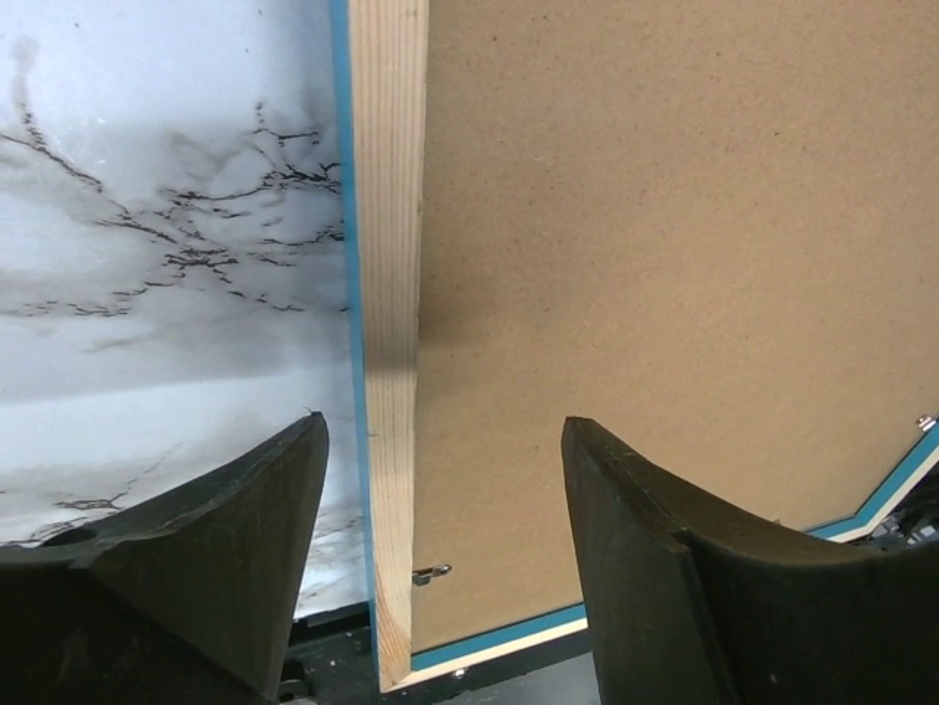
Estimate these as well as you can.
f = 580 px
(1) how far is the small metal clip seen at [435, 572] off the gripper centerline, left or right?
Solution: 10 millimetres to the left
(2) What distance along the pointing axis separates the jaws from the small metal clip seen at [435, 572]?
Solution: 7 millimetres
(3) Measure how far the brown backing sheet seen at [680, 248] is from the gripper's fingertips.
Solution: 92 millimetres
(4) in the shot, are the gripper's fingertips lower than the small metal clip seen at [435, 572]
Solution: no
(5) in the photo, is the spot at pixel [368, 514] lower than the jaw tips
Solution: yes
